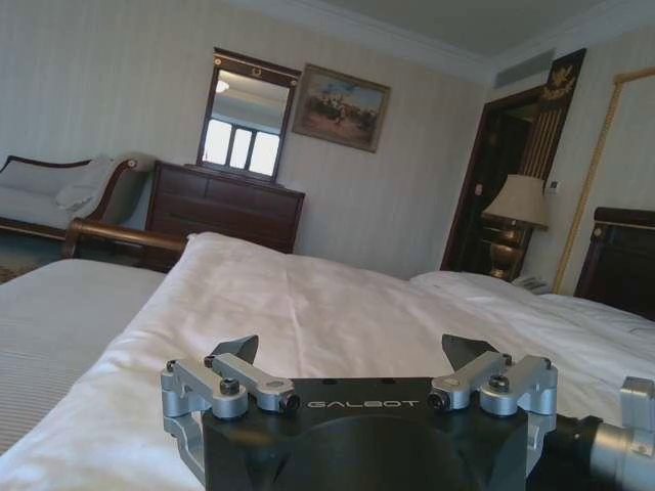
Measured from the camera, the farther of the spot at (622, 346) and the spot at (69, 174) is the spot at (69, 174).
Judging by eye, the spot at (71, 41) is 318 centimetres from the camera.
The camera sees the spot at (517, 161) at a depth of 370 centimetres.
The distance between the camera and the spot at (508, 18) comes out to 305 centimetres.
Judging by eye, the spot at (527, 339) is 122 centimetres from the camera.
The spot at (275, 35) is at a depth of 345 centimetres.
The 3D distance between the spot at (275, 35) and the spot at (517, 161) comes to 244 centimetres.
